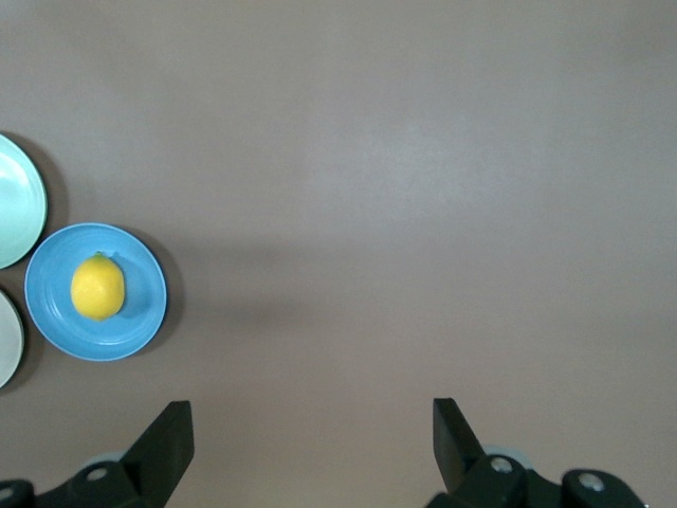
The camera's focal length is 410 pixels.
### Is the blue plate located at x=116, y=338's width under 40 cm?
yes

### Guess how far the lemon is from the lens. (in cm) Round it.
53 cm

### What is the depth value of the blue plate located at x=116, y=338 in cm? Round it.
59 cm

